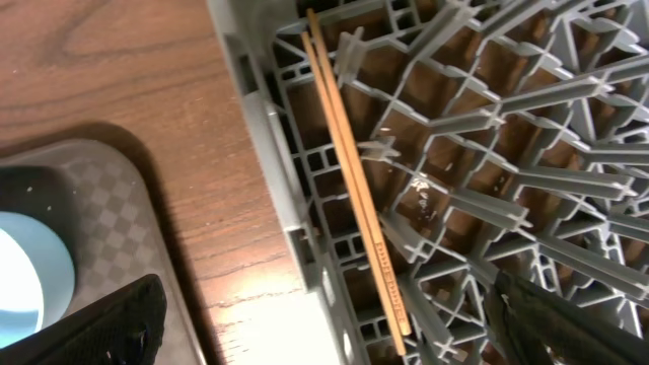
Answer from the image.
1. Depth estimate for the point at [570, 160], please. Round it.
25 cm
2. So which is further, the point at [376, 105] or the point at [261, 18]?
the point at [376, 105]
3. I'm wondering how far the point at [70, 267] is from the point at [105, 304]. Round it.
23 cm
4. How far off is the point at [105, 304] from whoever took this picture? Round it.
7 cm
